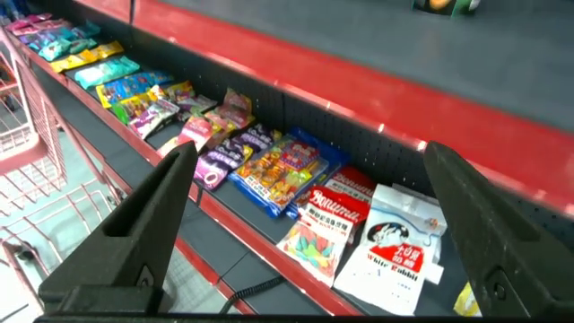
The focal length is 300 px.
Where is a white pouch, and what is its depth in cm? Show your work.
Position in the image: (395, 242)
Edge pixels: (376, 305), (424, 197)
Size in the image = sqrt((424 - 376)**2 + (305 - 197)**2) = 118 px
Real size ~ 22.3 cm
Depth = focal length * real size / size in the image = 300 * 22.3 / 118 = 56.7 cm
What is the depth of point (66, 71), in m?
1.14
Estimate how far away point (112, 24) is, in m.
1.23
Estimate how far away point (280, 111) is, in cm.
82.0
